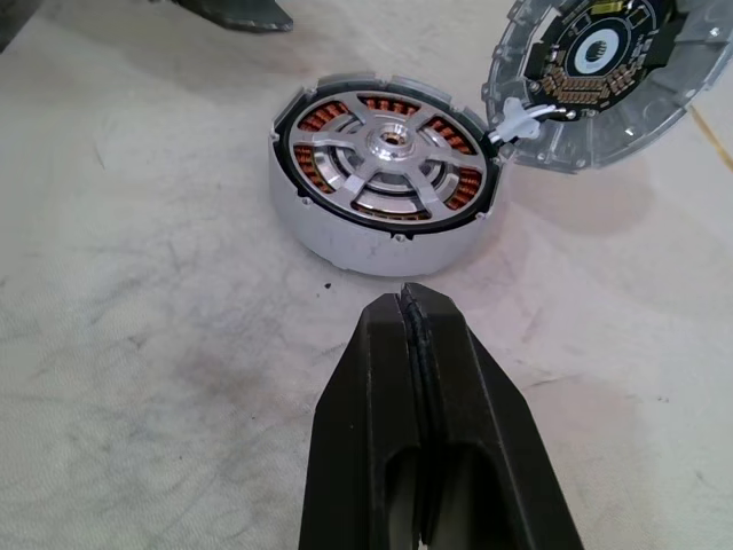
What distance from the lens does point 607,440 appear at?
0.149 m

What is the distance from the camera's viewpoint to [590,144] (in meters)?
0.154

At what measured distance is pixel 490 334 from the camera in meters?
0.167

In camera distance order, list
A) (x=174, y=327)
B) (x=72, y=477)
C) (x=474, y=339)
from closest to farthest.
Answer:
(x=474, y=339) → (x=72, y=477) → (x=174, y=327)

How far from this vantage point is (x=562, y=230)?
0.203 meters

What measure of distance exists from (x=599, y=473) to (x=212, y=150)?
0.648ft

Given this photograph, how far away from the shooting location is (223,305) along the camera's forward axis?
160mm

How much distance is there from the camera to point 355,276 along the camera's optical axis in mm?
174

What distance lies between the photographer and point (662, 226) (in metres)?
0.213

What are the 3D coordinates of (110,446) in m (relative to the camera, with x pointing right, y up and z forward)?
(-0.073, -0.049, 0.129)

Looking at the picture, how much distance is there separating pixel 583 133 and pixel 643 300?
7.7 cm

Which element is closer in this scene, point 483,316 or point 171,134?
point 483,316

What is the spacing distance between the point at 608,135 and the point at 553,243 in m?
0.058

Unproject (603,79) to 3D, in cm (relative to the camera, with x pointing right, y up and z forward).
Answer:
(8.6, 7.0, 15.8)

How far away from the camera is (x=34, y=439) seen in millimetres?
128

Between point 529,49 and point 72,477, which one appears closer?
point 72,477

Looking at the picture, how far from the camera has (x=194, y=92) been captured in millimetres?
226

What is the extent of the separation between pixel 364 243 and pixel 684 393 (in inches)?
5.07

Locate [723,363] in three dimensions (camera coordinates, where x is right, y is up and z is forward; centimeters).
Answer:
(14.0, -3.4, 17.3)

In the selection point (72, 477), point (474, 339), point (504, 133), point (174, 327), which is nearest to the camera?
point (474, 339)

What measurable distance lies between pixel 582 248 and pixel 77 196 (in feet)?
0.701

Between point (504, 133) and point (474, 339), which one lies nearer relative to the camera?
point (474, 339)

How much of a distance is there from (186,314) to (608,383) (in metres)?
0.152
